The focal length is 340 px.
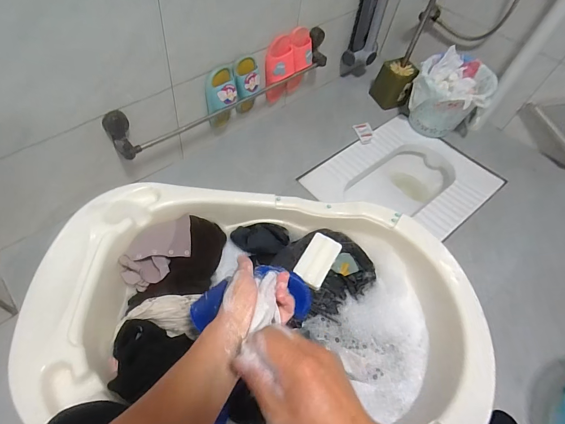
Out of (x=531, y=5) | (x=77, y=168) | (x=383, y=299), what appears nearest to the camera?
(x=383, y=299)

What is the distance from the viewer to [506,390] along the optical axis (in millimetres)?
841

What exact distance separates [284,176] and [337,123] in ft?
1.08

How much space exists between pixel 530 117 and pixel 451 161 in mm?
305

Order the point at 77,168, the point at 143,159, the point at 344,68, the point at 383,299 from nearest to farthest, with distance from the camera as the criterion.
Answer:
the point at 383,299, the point at 77,168, the point at 143,159, the point at 344,68

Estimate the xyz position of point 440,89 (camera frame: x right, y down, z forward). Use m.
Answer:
(0.510, -0.400, 1.174)

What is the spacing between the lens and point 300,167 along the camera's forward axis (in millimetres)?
1160

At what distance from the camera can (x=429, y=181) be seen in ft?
4.43

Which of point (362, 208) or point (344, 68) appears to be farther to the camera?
point (344, 68)

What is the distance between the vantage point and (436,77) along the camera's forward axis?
4.105 feet

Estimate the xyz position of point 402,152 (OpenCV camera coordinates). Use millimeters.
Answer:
(444, -225, 1337)

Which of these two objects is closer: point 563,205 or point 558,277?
point 558,277

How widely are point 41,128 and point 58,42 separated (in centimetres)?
19.5

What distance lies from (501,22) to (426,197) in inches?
23.91

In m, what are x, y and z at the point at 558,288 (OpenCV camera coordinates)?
(0.724, 0.202, 0.987)

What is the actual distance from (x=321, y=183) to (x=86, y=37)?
75.4 centimetres

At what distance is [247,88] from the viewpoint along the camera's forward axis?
1028mm

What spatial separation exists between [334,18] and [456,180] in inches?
28.91

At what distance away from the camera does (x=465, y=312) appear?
695 millimetres

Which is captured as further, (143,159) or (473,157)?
(473,157)

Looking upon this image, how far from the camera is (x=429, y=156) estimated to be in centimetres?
130.5

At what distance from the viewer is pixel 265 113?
4.035ft

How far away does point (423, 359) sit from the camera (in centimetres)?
73.0
